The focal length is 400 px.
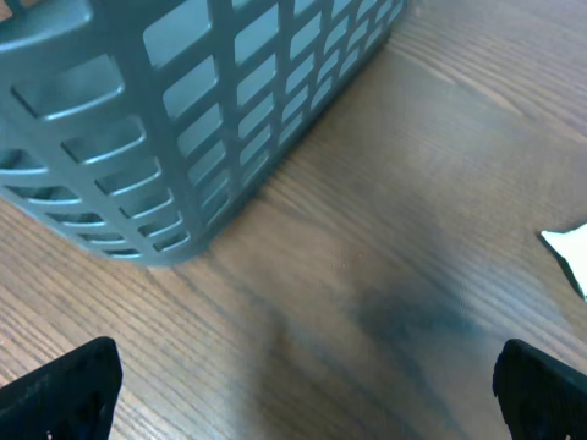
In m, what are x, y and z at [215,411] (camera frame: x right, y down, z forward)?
(-0.042, 0.105, 0.217)

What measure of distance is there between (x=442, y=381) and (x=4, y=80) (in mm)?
237

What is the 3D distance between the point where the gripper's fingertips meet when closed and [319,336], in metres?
0.15

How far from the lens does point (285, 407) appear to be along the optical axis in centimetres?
21.8

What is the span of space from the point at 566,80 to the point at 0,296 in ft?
1.52

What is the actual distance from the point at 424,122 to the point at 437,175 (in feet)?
0.17

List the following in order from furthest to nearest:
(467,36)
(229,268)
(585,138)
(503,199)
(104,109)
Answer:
(467,36) > (585,138) > (503,199) > (229,268) > (104,109)

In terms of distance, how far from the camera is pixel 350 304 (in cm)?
24.5

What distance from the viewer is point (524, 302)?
24.5 centimetres

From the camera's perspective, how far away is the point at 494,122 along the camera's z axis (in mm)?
315

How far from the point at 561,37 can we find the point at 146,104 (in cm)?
41.3

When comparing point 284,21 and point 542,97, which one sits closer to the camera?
point 284,21

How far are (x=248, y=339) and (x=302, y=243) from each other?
0.07 meters

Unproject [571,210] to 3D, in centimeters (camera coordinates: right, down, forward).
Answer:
(20.0, -0.7, 27.7)

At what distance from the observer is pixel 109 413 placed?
3.94 inches

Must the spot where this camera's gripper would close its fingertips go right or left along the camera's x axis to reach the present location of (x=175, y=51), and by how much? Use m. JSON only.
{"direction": "left", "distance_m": 0.037}

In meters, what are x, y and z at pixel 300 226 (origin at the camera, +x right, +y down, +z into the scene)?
(0.005, 0.005, 0.270)

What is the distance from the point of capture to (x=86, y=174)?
0.14 metres

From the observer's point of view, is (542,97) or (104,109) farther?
(542,97)

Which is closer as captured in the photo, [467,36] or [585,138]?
[585,138]

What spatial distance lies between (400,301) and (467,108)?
179 mm

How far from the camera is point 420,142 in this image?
30.5cm

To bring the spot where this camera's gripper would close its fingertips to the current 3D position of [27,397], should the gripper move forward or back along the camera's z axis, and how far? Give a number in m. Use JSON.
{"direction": "back", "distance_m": 0.024}

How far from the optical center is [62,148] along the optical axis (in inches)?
4.80

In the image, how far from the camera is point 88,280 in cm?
25.2

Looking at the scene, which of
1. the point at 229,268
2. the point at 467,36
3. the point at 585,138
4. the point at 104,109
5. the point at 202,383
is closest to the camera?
the point at 104,109

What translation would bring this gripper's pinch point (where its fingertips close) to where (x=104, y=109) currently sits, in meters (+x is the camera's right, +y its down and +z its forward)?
(-0.055, -0.065, 0.018)
